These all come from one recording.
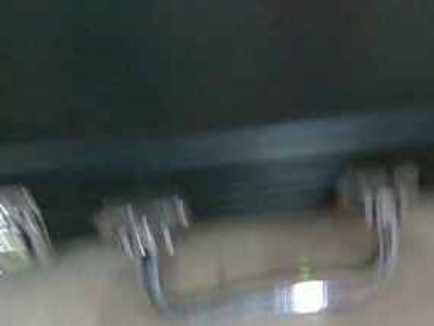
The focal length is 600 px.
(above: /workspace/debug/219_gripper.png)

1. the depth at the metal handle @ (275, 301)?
Roughly 23.2 centimetres.
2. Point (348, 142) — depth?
Roughly 21.8 centimetres.
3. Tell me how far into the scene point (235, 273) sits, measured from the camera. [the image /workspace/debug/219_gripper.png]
Approximately 24.5 centimetres.
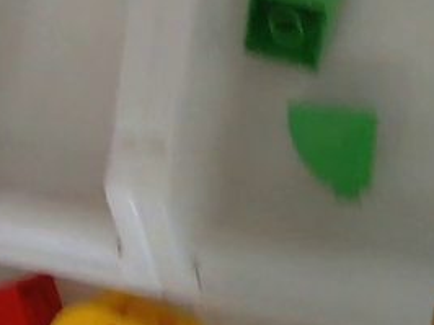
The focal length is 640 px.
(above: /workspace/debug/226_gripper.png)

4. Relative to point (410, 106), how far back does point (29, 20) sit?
It's 3.8 centimetres farther away.
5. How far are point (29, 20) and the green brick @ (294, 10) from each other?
Just about 12.9 centimetres.
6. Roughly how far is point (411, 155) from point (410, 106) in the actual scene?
Close to 1.9 centimetres.
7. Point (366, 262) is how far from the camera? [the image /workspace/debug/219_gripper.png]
Depth: 25.0 centimetres.
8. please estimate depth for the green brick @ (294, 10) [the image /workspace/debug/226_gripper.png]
Roughly 24.2 centimetres.
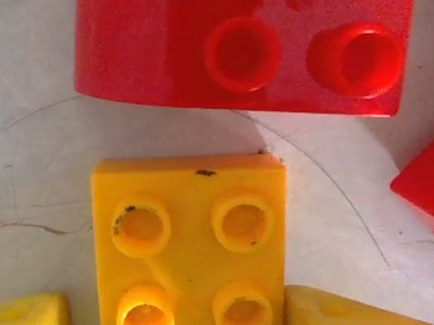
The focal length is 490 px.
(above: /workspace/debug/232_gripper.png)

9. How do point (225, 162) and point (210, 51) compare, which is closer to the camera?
Point (210, 51), by the look of it.
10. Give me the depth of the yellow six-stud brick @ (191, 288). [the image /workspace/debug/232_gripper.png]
About 8.0 centimetres from the camera.
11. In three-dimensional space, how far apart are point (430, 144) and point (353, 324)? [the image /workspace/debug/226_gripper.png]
About 7.6 centimetres apart.
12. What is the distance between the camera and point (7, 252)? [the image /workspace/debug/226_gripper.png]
Maybe 25.9 centimetres.
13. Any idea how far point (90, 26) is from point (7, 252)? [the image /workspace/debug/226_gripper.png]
10.5 centimetres
